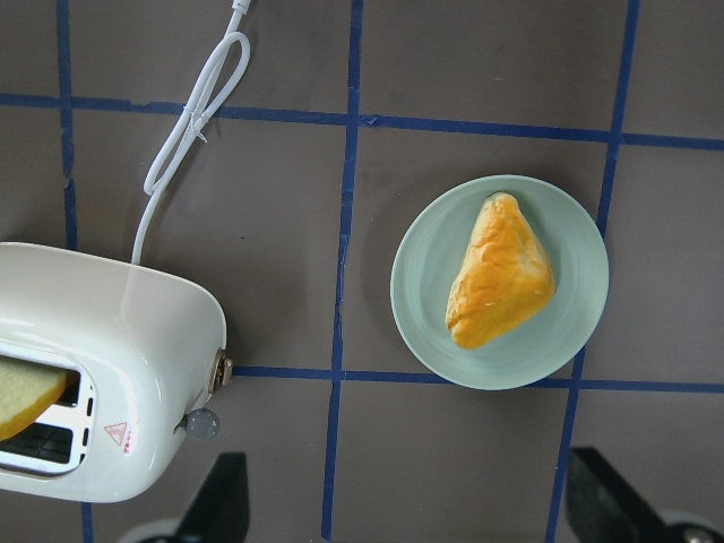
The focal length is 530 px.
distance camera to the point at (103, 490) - 34.5 cm.
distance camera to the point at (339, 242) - 48.1 cm.
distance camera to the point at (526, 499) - 54.5 cm.
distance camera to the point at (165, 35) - 44.0 cm.
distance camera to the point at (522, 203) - 47.2 cm.
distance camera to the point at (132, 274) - 43.9 cm.
